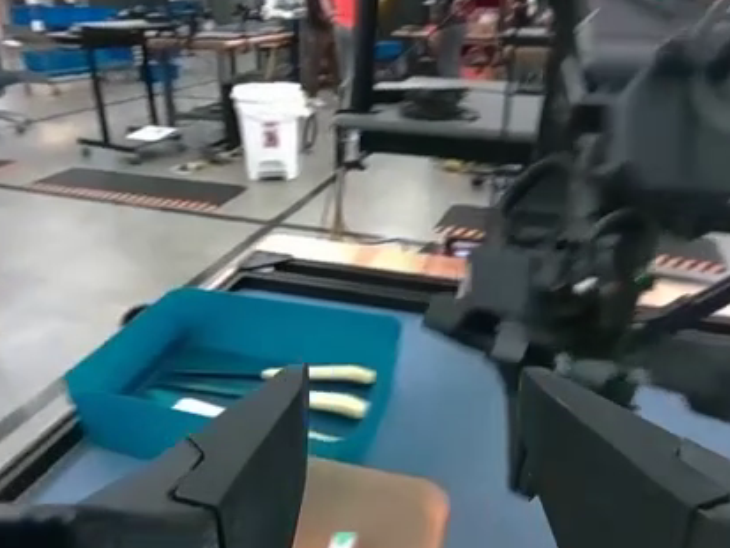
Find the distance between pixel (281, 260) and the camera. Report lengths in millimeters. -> ~790 mm
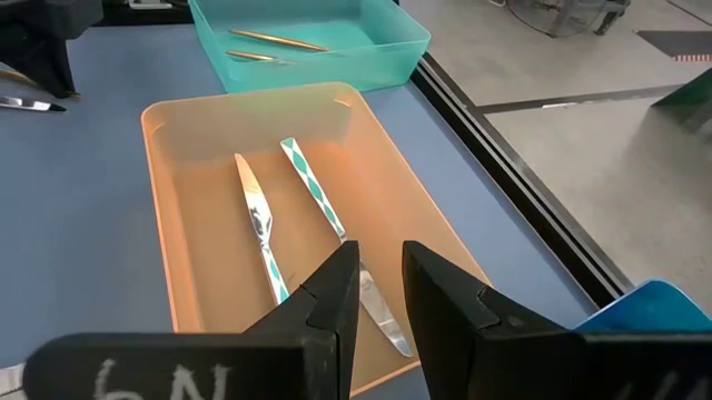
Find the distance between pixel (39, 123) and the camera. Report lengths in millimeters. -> ~340 mm
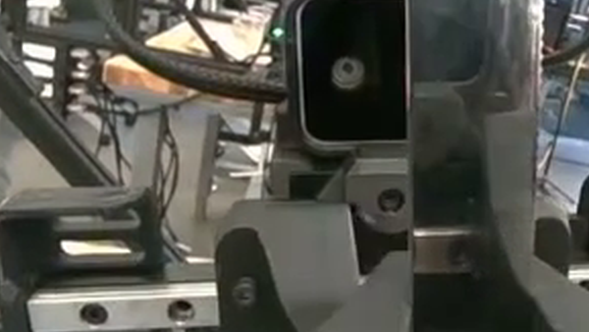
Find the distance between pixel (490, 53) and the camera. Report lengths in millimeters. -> ~82 mm
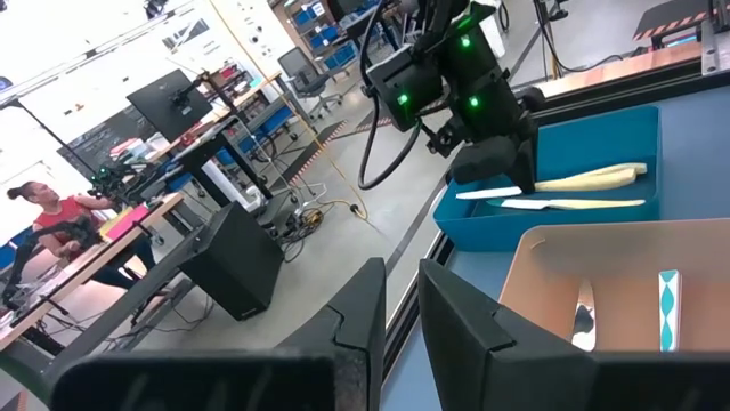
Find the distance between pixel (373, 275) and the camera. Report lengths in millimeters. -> ~91 mm
